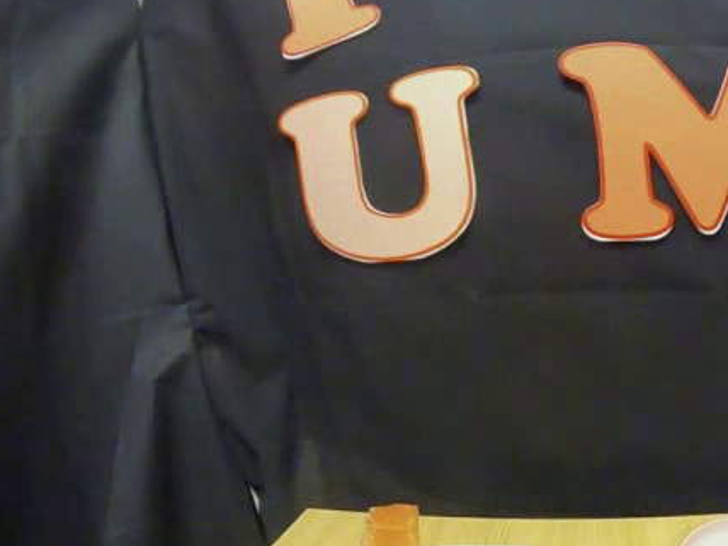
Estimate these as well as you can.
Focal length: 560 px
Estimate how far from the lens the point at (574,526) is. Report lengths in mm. 611
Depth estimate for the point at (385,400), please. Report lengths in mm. 888
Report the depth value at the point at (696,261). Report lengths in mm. 649
